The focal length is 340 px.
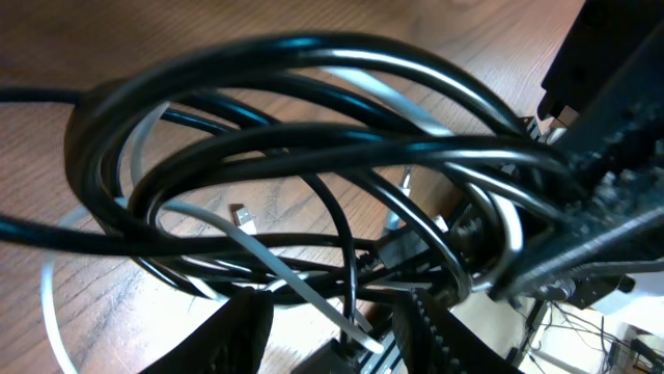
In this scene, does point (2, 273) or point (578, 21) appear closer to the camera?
point (578, 21)

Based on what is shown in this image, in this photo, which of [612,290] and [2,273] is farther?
[612,290]

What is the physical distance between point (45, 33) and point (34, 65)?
0.067ft

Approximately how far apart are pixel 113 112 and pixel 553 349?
2.906 metres

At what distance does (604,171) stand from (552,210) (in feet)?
0.050

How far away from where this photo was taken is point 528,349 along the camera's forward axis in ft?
7.196

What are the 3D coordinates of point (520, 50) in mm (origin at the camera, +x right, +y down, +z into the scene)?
(261, -192, 470)

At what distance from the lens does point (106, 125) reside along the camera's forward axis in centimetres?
7.0

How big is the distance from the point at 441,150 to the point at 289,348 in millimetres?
296

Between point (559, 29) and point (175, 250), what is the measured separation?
25.38 inches

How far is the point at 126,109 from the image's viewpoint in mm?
68

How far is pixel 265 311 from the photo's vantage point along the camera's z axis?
0.093 metres

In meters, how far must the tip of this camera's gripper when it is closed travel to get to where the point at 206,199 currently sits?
0.191

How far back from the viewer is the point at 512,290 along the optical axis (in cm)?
8.4

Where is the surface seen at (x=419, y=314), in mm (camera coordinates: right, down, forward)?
(21, 31, 81)

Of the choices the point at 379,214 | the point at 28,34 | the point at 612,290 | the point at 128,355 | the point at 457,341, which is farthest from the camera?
the point at 379,214

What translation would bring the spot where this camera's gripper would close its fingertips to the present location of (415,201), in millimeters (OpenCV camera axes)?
(93, -18, 288)

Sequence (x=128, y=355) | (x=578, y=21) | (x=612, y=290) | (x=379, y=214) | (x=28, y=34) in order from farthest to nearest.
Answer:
(x=379, y=214) → (x=612, y=290) → (x=128, y=355) → (x=28, y=34) → (x=578, y=21)

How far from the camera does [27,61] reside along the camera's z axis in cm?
19.6

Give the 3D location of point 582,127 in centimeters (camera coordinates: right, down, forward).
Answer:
(5.9, -1.4, 7.9)

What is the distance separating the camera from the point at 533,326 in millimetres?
2235

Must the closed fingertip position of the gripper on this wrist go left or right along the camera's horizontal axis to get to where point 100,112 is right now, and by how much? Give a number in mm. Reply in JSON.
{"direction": "left", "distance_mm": 47}

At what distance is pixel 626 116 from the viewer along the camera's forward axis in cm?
7.6

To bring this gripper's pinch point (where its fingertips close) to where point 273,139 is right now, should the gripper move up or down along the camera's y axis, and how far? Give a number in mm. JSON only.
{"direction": "up", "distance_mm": 44}

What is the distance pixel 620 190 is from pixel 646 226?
0.034ft

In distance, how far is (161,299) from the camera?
9.73 inches

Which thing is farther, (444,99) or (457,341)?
(444,99)
